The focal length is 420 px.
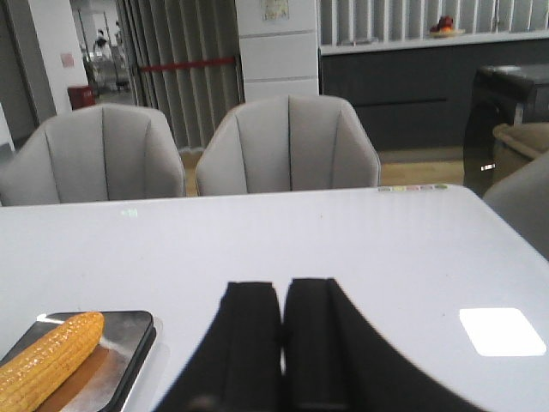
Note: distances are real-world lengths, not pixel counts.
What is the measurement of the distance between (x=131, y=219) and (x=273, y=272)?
36.5cm

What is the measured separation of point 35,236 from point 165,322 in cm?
42.4

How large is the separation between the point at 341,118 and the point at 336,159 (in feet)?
0.356

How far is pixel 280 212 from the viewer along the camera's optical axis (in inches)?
31.86

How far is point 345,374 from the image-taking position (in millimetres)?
79

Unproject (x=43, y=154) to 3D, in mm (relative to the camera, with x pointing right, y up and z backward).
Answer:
(-626, 115, -1166)

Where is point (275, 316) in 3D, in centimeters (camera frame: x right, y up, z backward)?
(0.1, -2.8, -10.0)

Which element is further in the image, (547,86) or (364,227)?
(547,86)

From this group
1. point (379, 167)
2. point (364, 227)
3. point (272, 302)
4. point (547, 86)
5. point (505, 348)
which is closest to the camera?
point (272, 302)

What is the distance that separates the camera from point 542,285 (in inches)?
21.07

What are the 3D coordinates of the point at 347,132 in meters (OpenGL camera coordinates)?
(0.195, 0.163, -1.087)

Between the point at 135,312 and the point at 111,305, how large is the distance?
108 mm

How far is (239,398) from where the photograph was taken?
0.071m

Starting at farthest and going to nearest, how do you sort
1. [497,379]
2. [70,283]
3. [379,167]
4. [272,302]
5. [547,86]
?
1. [547,86]
2. [379,167]
3. [70,283]
4. [497,379]
5. [272,302]

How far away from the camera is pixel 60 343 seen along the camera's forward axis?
38.6cm

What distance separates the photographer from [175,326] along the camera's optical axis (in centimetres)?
51.3

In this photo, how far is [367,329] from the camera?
0.294ft

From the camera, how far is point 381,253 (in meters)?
0.637

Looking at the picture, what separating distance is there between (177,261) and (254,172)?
1.819 feet

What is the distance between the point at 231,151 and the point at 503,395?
0.886 metres

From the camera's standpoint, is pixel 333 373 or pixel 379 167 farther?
pixel 379 167

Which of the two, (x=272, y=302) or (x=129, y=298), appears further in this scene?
(x=129, y=298)

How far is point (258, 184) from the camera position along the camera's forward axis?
3.901 ft
